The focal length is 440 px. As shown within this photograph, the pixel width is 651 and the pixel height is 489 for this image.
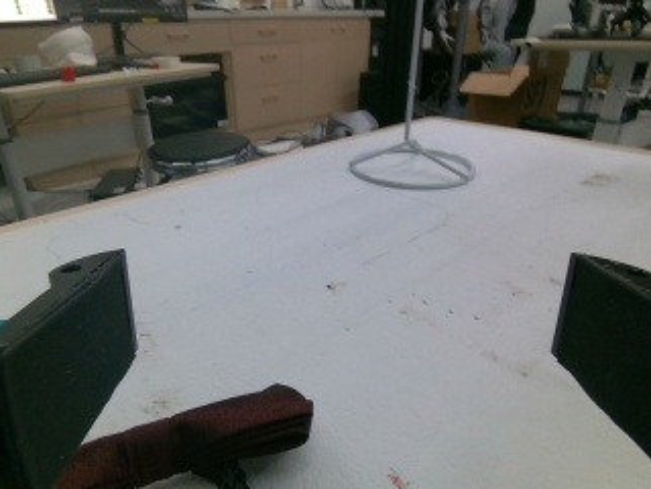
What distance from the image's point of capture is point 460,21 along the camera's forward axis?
2.96m

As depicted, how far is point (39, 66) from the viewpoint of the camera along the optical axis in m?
1.49

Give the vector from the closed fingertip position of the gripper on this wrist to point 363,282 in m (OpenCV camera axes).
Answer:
(0.021, 0.017, 0.179)

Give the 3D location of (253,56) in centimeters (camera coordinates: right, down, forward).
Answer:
(-46.7, -121.2, 281.5)

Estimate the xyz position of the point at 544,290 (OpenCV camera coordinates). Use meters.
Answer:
(0.138, 0.029, 0.287)

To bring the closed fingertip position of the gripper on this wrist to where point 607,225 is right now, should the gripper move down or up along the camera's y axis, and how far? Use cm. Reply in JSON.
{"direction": "up", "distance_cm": 2.3}

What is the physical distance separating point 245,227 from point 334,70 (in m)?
3.14

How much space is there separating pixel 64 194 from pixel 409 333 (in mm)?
2541

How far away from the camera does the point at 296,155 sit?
55.5 centimetres

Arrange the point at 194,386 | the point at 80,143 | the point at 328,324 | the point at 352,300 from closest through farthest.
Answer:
the point at 194,386
the point at 328,324
the point at 352,300
the point at 80,143

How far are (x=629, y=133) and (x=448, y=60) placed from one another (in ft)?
5.07

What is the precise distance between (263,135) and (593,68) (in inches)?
87.53

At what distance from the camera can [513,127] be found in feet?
7.36

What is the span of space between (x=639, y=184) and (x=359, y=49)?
3164mm

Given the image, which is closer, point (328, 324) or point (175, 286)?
point (328, 324)

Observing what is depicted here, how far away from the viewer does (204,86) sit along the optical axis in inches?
108.45

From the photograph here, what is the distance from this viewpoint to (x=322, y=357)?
0.23 m

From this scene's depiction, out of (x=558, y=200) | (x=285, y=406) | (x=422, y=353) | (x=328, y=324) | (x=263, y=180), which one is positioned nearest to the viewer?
(x=285, y=406)

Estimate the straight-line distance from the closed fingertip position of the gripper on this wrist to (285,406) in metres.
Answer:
0.06

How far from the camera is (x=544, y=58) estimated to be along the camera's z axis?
2227 millimetres

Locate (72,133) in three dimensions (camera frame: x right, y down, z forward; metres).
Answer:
(-1.010, -0.442, 1.695)

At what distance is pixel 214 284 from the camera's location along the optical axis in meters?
0.29

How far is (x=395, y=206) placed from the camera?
408 mm

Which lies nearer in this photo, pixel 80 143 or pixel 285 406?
pixel 285 406

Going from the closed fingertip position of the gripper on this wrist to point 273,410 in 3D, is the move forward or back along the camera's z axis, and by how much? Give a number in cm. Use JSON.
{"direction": "forward", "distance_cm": 3.6}

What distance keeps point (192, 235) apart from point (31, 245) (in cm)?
12.7

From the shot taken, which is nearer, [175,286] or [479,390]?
[479,390]
